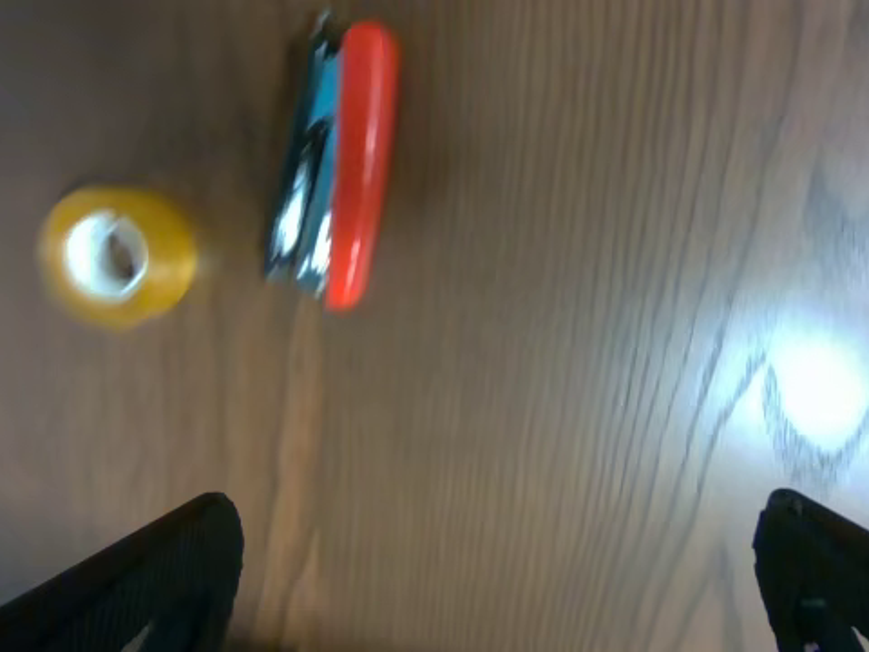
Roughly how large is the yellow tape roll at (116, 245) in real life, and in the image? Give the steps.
True size ≈ 5.8 cm
Edge pixels: (117, 189), (117, 328)
Size in pixels = 328 - 189 = 139 px
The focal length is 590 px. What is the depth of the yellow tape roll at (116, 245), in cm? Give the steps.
Distance = focal length * true size / size in pixels = 590 * 5.8 / 139 = 24.6 cm
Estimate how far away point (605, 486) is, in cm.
25.4
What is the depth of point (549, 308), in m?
0.239
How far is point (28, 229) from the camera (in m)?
0.258
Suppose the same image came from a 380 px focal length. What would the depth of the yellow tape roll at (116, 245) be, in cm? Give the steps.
Distance = focal length * true size / size in pixels = 380 * 5.8 / 139 = 15.9 cm
